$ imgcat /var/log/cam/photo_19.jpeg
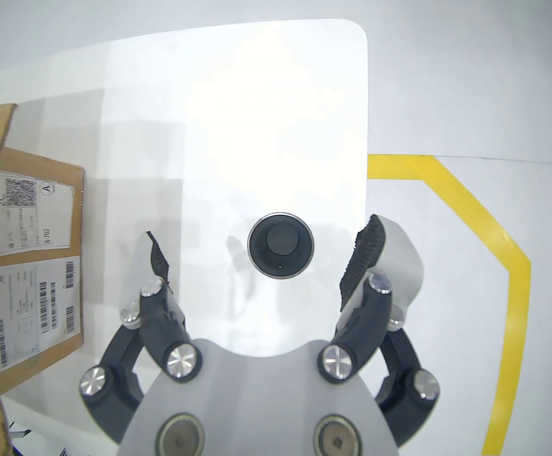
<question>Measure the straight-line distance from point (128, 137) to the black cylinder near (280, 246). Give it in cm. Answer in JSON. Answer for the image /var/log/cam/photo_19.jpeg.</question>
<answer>{"value_cm": 23.9}</answer>
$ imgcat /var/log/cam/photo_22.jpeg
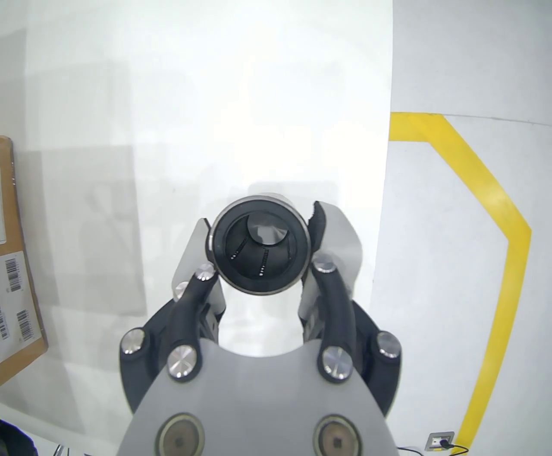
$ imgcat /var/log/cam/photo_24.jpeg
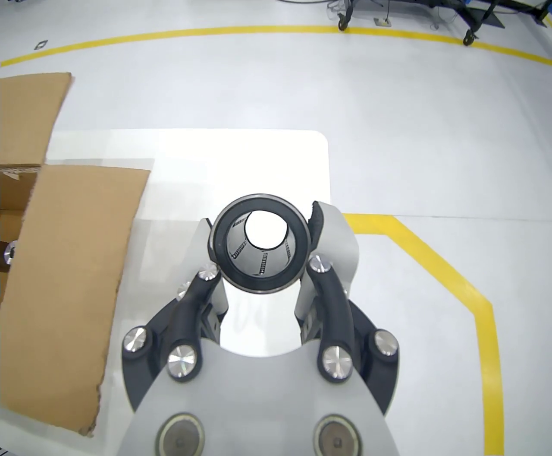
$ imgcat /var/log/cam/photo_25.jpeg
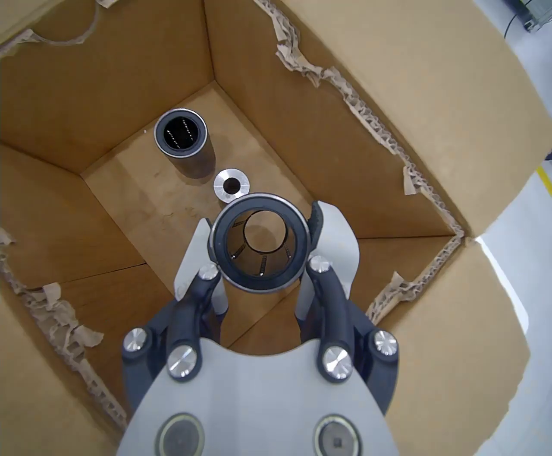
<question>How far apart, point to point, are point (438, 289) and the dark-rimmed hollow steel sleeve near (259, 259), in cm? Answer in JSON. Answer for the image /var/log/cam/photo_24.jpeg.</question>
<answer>{"value_cm": 107.2}</answer>
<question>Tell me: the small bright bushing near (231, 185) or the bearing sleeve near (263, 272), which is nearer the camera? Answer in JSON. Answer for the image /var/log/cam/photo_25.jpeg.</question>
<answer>{"value": "bearing sleeve"}</answer>
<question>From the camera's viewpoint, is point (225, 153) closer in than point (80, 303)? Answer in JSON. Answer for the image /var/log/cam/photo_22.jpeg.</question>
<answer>{"value": true}</answer>
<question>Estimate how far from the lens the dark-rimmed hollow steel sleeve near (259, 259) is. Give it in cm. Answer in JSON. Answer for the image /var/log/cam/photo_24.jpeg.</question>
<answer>{"value_cm": 11.7}</answer>
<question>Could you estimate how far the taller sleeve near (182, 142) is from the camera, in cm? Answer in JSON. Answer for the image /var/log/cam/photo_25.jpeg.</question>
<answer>{"value_cm": 22.2}</answer>
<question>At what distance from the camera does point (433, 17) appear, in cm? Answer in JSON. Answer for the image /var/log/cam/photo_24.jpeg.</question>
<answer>{"value_cm": 141.2}</answer>
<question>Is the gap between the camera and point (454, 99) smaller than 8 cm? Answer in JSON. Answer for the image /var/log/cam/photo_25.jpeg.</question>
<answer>{"value": false}</answer>
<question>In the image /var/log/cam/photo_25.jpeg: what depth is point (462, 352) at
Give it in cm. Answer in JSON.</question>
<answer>{"value_cm": 11.7}</answer>
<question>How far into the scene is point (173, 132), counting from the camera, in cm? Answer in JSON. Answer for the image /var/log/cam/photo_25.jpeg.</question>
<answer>{"value_cm": 20.8}</answer>
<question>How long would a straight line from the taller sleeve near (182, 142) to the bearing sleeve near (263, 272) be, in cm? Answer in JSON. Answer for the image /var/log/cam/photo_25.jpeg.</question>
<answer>{"value_cm": 18.6}</answer>
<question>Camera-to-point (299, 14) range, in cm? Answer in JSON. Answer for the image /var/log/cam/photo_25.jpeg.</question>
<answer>{"value_cm": 12.5}</answer>
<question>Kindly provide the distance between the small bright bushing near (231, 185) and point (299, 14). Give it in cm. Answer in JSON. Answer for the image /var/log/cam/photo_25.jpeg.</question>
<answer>{"value_cm": 15.2}</answer>
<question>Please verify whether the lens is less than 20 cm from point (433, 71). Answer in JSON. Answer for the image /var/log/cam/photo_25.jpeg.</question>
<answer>{"value": true}</answer>
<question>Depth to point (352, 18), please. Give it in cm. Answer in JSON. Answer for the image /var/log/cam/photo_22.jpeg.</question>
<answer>{"value_cm": 13.5}</answer>
